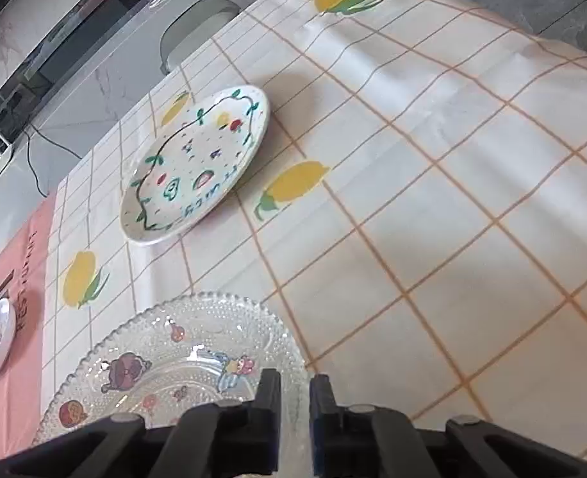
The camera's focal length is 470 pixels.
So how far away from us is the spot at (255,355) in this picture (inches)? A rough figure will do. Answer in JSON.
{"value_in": 7}
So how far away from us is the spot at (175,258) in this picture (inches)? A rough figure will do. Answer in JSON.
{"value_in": 12}
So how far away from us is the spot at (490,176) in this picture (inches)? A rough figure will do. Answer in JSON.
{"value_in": 8}
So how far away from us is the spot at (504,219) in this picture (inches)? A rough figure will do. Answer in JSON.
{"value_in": 7}
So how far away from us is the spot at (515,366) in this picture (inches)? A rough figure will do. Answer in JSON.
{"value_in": 6}
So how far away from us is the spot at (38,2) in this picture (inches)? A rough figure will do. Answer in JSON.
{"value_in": 53}
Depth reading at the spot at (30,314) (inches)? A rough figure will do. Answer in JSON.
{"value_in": 16}
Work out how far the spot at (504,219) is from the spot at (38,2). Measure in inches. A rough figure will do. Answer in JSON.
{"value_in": 68}
